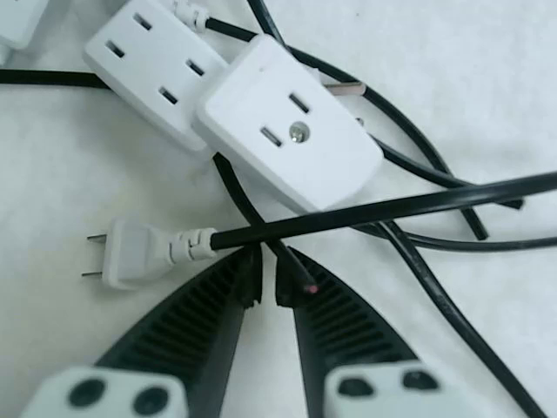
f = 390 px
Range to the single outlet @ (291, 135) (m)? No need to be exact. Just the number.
0.11
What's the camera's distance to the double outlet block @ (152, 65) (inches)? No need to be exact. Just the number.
5
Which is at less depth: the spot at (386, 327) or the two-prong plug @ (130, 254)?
spot at (386, 327)
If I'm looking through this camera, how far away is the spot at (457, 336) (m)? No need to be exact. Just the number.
0.13
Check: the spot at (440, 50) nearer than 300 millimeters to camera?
Yep.
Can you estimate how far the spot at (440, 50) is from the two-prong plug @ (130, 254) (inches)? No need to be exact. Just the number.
5
